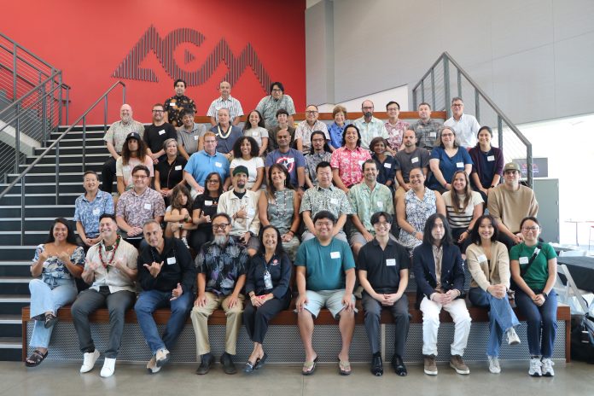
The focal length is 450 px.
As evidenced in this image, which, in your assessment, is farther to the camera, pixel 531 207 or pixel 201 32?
pixel 201 32

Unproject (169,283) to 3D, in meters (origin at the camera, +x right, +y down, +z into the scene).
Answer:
(-1.10, 0.74, 3.90)

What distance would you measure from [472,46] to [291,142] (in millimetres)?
4793

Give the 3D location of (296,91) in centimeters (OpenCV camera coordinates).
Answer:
(-1, -278, 1185)

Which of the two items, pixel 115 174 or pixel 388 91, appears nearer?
pixel 115 174

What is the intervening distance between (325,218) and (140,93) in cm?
749

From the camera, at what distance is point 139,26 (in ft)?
32.8

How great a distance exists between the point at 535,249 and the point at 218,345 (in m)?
2.80

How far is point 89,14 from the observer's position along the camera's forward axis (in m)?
9.48

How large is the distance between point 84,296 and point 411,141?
3821 mm

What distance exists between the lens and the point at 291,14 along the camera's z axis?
11867mm

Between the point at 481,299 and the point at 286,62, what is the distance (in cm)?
919

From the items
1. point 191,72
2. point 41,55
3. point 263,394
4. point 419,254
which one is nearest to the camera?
point 263,394

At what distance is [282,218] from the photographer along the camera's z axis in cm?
465

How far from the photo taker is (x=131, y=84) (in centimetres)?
983

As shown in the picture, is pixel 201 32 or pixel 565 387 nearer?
pixel 565 387

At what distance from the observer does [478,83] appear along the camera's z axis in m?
8.62

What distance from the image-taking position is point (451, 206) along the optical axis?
15.1 ft

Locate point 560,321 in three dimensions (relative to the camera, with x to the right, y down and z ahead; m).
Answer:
(2.18, 1.02, 3.76)

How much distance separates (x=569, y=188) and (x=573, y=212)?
590 mm

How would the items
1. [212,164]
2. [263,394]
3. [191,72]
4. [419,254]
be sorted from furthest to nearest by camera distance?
[191,72], [212,164], [419,254], [263,394]

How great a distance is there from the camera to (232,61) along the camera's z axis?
1094 cm

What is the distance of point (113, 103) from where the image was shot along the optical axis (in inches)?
373
